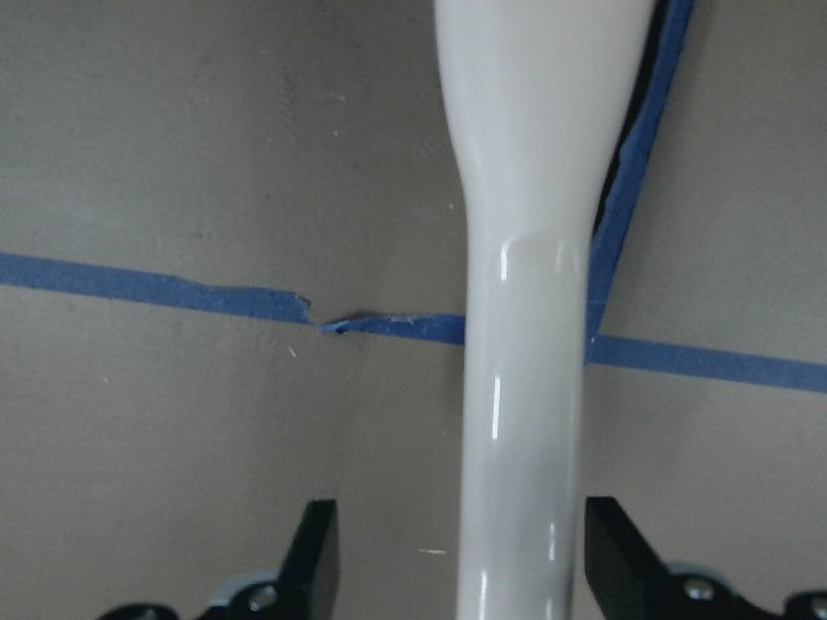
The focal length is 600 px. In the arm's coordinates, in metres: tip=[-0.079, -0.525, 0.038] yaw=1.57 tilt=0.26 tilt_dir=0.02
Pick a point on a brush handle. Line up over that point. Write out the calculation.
Brush handle: at (538, 71)
Where the gripper would land: (461, 530)
Error right in the picture: about 0.011 m
Error up in the picture: about 0.113 m
Picture right, in the arm's axes = (cos(yaw), sin(yaw)) = (cos(1.57), sin(1.57)) = (0.001, 1.000)
Picture up, in the arm's axes = (-sin(yaw), cos(yaw)) = (-1.000, 0.001)
Move = error right * picture right + error up * picture up = 0.011 * (0.001, 1.000) + 0.113 * (-1.000, 0.001) = (-0.113, 0.011) m
Goal = tip + move = (-0.079, -0.525) + (-0.113, 0.011) = (-0.192, -0.514) m
Length of the move = sqrt((-0.113)^2 + 0.011^2) = 0.114 m
Lined up already (within 0.02 m)? 0.114 >= 0.02, so no
